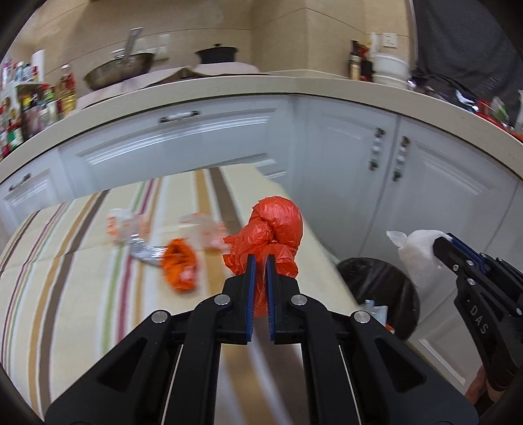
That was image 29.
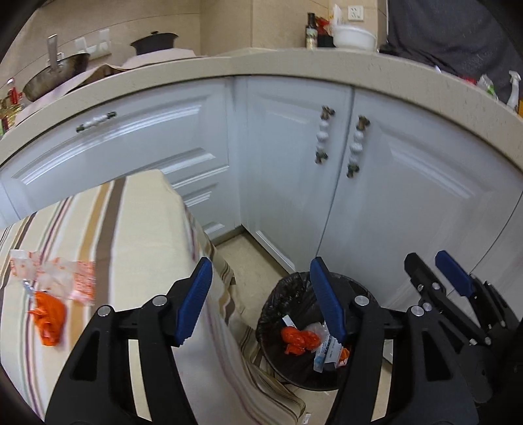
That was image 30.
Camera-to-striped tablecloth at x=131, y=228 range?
roughly 220 mm
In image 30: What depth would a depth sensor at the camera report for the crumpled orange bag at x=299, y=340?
roughly 351 mm
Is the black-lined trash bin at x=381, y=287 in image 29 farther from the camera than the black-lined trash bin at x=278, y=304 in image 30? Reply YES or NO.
YES
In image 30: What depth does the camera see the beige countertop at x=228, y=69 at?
roughly 480 mm
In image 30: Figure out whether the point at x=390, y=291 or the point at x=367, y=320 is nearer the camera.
the point at x=367, y=320
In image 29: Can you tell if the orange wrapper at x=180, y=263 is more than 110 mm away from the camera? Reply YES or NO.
YES
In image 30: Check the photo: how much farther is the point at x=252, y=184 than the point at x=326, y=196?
roughly 264 mm
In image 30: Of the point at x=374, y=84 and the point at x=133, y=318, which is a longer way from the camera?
the point at x=374, y=84
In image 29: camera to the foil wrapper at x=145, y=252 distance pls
roughly 216 mm
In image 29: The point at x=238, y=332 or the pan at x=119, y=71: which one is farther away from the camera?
the pan at x=119, y=71
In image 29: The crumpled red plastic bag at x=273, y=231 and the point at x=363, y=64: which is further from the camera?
the point at x=363, y=64
